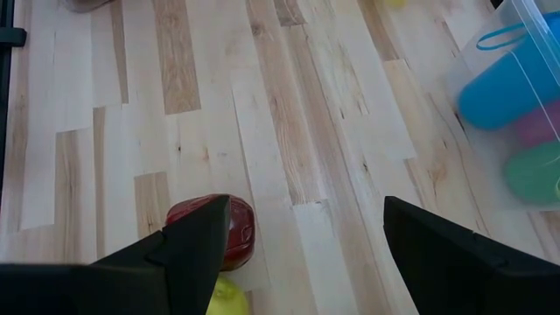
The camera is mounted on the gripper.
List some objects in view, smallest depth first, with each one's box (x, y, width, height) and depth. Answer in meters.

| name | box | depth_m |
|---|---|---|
| dark red apple | [166, 194, 90, 77] | 0.261 |
| blue plastic cup | [458, 12, 102, 118] | 0.299 |
| pink plastic cup | [514, 101, 46, 47] | 0.307 |
| clear plastic bin | [447, 0, 113, 210] | 0.320 |

